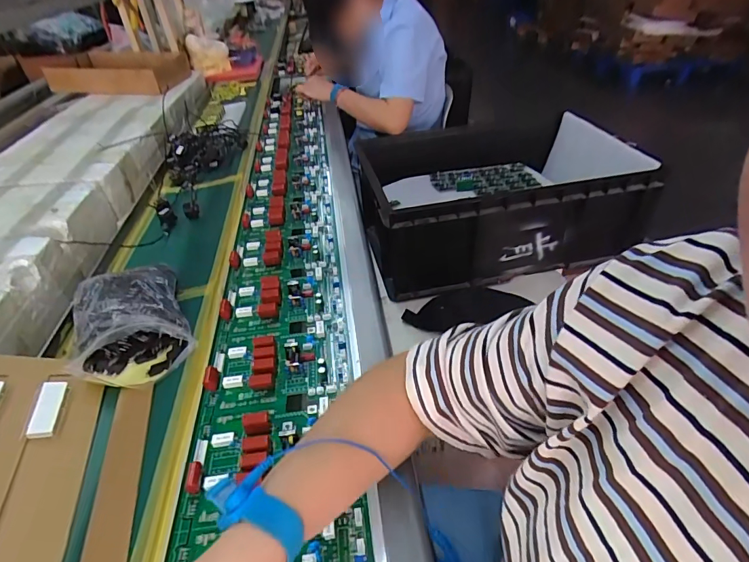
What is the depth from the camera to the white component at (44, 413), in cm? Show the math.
Edges: (55, 381), (36, 438)
Physical size across the line of sight ~ 6.6 cm
Apparent size = sqrt((55 - 36)**2 + (438 - 381)**2) = 60 px
Focal length ~ 420 px
Distance from the camera = focal length * physical size / apparent size = 420 * 6.6 / 60 = 46.2 cm
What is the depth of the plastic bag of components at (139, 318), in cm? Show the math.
Edges: (73, 338), (194, 339)
Physical size across the line of sight ~ 15.6 cm
Apparent size = sqrt((194 - 73)**2 + (339 - 338)**2) = 121 px
Distance from the camera = focal length * physical size / apparent size = 420 * 15.6 / 121 = 54.1 cm
